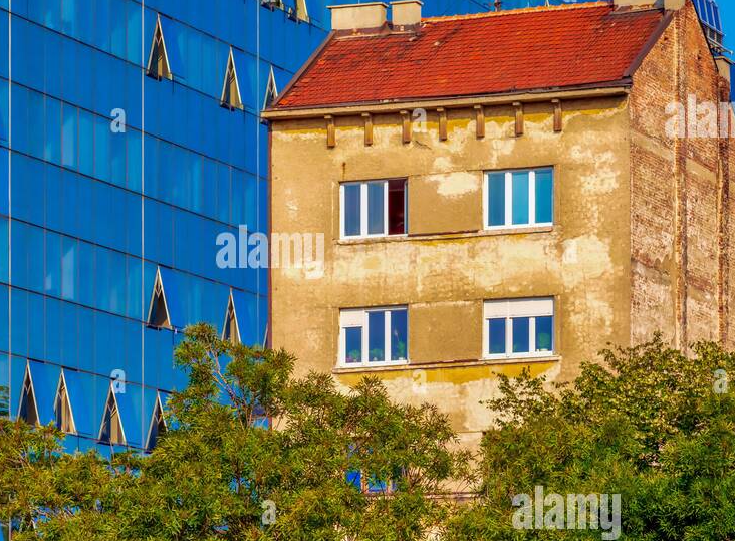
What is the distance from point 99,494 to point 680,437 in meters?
13.0

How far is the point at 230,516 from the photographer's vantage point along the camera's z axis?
191ft

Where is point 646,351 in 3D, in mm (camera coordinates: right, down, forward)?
(7029, 2054, 71456)

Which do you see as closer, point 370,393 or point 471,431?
point 370,393

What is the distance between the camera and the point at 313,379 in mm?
63068

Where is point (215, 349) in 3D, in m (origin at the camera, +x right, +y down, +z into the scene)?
(-3.37, 1.76, 62.34)

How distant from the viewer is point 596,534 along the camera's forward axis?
59116 mm

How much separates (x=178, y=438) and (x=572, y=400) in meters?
12.7

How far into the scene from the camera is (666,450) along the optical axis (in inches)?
2486

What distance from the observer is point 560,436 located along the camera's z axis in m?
61.5

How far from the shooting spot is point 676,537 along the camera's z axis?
5927 centimetres

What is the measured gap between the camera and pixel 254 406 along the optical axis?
62.3 metres

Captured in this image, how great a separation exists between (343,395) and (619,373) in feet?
40.2

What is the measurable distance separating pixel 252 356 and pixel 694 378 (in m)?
12.0

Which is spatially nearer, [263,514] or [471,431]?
[263,514]

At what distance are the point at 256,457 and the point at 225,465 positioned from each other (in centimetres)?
70

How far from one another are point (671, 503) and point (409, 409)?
22.2 ft

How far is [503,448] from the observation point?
61352 millimetres

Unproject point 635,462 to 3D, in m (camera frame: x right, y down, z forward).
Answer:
(6.04, 4.33, 63.86)

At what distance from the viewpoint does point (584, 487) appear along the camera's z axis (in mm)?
59588
